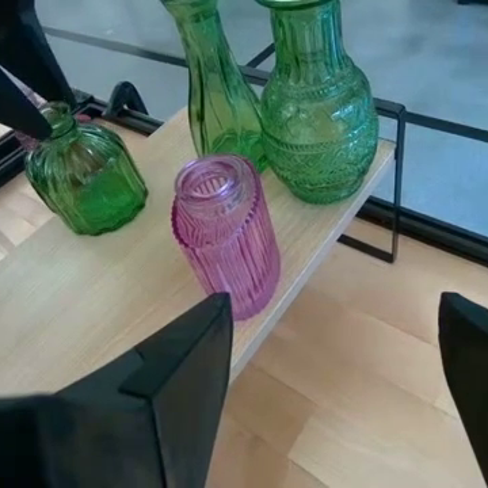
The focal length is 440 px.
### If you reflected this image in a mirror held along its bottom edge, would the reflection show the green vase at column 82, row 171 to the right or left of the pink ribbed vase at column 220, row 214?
left

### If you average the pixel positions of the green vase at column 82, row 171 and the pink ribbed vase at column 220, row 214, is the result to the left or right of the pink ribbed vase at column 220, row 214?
left

